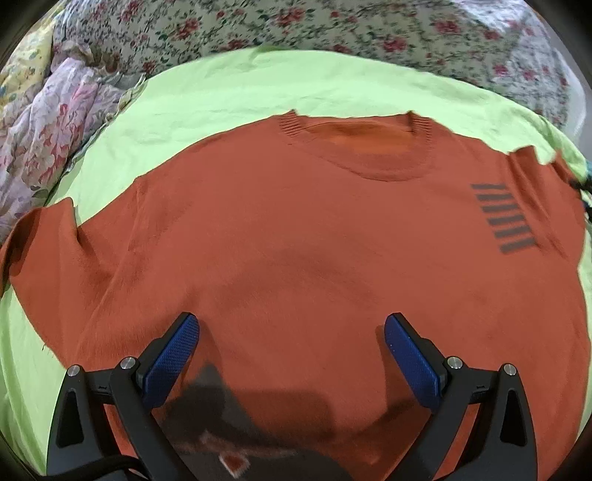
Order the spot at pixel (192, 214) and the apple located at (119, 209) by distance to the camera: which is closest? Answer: No apple in view
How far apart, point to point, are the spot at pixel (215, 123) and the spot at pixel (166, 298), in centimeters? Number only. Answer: 21
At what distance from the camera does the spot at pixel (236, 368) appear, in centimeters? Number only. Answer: 11
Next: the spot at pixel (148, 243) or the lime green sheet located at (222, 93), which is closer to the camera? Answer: spot at pixel (148, 243)
